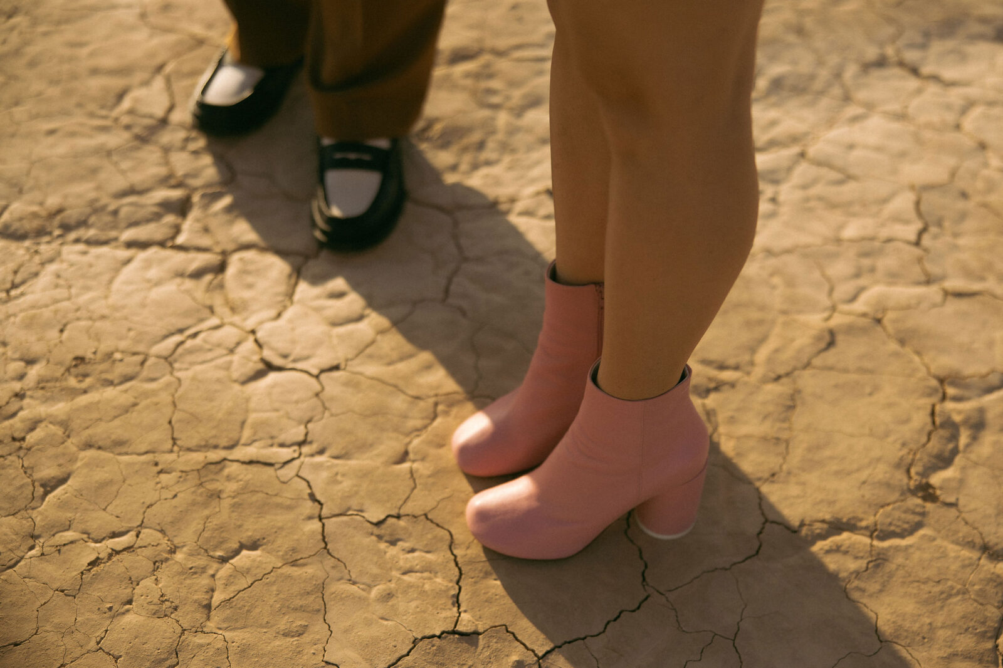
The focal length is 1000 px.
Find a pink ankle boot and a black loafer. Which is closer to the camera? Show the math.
Pink ankle boot: pixel (603, 477), depth ≈ 85.9 cm
Black loafer: pixel (376, 210), depth ≈ 118.4 cm
Comparison: 85.9 < 118.4
Answer: pink ankle boot
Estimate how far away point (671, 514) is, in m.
0.912
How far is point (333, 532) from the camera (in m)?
0.932
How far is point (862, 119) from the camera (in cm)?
136.6
